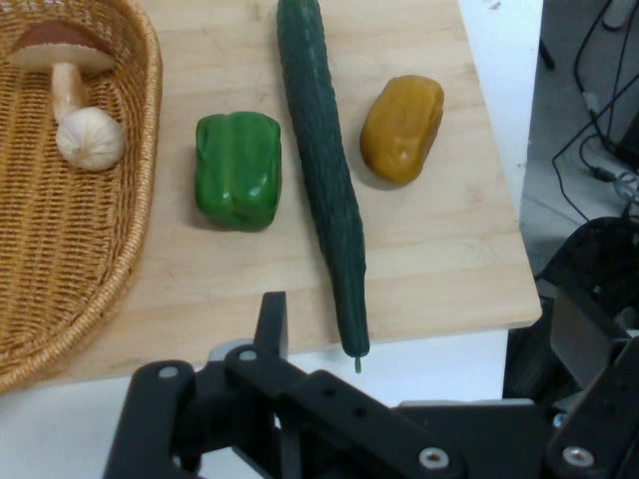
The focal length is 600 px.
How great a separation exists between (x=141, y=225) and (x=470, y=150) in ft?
0.899

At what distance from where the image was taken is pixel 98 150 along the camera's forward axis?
46.4 cm

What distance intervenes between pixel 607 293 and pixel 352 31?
57.2 cm

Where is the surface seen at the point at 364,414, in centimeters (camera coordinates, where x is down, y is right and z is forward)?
(3.1, 0.8, 10.8)

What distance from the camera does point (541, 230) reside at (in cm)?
111.9

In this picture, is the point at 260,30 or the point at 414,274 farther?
the point at 260,30

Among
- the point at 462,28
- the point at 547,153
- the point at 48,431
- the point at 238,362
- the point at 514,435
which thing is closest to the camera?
the point at 514,435

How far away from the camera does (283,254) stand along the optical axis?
47.0cm

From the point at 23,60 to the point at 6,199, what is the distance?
0.110m

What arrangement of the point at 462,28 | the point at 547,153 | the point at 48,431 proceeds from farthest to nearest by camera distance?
the point at 547,153 > the point at 462,28 > the point at 48,431

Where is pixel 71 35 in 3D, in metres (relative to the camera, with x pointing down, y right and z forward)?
(-0.157, -0.191, 0.470)

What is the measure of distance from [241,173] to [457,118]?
20.3cm

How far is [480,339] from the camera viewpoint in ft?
1.502

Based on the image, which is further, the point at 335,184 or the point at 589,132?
the point at 589,132

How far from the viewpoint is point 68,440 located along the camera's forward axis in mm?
429

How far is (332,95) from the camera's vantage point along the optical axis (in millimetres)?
497

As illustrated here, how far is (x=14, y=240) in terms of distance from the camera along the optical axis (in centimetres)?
47.2

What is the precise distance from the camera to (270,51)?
551 mm

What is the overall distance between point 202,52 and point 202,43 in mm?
10

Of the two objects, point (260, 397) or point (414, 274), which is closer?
point (260, 397)

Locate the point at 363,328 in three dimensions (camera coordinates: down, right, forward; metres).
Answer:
(0.064, 0.031, 0.425)

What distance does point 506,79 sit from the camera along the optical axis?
1.828 feet

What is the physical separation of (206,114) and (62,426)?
0.891ft
